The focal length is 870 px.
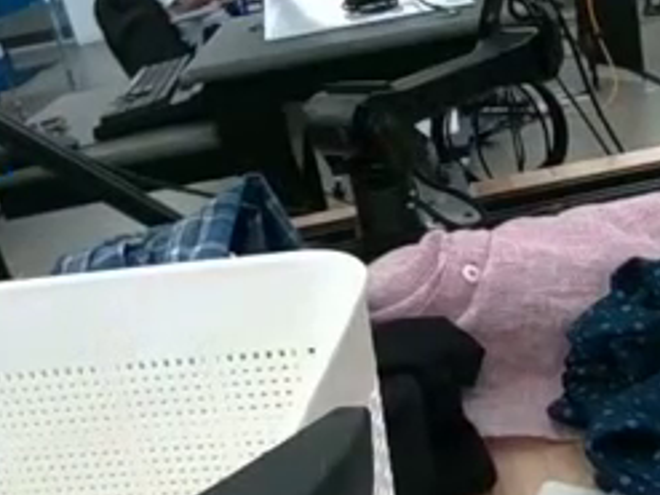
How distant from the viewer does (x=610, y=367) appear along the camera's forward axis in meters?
0.46

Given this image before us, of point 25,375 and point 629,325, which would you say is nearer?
point 25,375

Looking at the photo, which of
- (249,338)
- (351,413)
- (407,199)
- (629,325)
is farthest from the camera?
(407,199)

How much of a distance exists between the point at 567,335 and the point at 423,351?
0.08 m

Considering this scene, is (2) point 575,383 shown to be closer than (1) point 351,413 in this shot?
No

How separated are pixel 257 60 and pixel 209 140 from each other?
124 millimetres

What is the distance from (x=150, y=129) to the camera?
1.27 metres

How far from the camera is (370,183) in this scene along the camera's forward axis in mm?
800

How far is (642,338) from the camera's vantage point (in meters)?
0.43

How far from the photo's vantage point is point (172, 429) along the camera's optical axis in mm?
245

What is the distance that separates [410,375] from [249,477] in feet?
1.30

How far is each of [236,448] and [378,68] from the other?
92.5 centimetres

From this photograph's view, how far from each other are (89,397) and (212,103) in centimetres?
97.4

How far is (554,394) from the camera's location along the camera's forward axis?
50.9 cm

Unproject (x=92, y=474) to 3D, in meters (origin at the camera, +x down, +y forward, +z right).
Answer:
(0.064, 0.256, -0.065)

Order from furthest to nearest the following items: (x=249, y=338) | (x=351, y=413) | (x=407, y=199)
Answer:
1. (x=407, y=199)
2. (x=249, y=338)
3. (x=351, y=413)

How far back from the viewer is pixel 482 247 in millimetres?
566

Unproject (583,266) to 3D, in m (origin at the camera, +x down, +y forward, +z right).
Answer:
(0.012, 0.537, 0.162)

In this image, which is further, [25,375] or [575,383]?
[575,383]

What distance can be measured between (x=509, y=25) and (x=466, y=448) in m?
0.61

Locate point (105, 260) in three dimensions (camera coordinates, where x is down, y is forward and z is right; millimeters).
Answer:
(10, 600, -142)

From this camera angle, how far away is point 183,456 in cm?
24.4

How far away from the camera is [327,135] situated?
78.5cm
